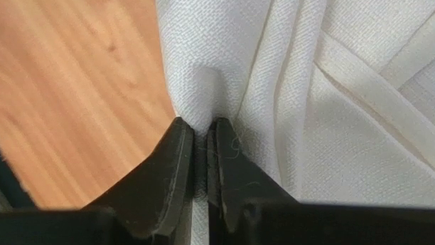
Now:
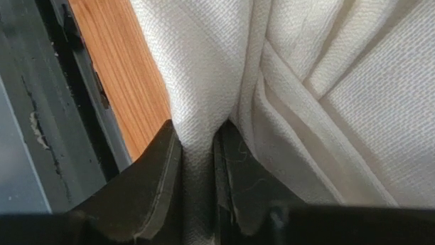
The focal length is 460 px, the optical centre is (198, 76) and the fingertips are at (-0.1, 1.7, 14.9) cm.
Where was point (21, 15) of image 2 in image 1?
out of view
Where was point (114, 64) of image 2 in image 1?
[59, 176]
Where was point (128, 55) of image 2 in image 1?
[85, 164]
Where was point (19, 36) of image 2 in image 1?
out of view
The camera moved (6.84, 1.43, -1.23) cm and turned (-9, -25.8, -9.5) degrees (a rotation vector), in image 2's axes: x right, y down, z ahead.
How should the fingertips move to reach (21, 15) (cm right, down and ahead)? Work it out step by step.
Same point in image 1: out of view, so can't triangulate
Depth ≈ 29.8 cm
Right of the camera = (x - centre x) · depth / focal length = (21 - 198) · 29.8 / 460 = -11.5 cm
Down from the camera = (y - centre y) · depth / focal length = (15 - 76) · 29.8 / 460 = -4.0 cm
From the fingertips = (right, down, depth) - fingertips = (-11.5, -4.0, 29.8) - (-0.1, 1.7, 14.9) = (-11.4, -5.7, 14.9) cm
Between the fingers? no
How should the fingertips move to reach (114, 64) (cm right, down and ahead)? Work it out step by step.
Same point in image 1: (59, 176)
Lens distortion: small
Without the rotation = (59, 176) rotated by (9, 25.8, 9.5) degrees = (263, 93)
Parallax in x = 263 - 114 = 149 px
Pixels from centre = 263 - 198 = 65 px
Depth = (focal length · move right - pixels from centre · move ahead) / parallax = (460 · 6.84 - 65 · (-1.23)) / 149 = (3146.4 - (-79.95)) / 149 = 3226.35 / 149 = 21.7 cm
Right of the camera = (x - centre x) · depth / focal length = (114 - 198) · 21.7 / 460 = -4.0 cm
Down from the camera = (y - centre y) · depth / focal length = (64 - 76) · 21.7 / 460 = -0.6 cm
From the fingertips = (right, down, depth) - fingertips = (-4.0, -0.6, 21.7) - (-0.1, 1.7, 14.9) = (-3.9, -2.3, 6.8) cm
Between the fingers? no
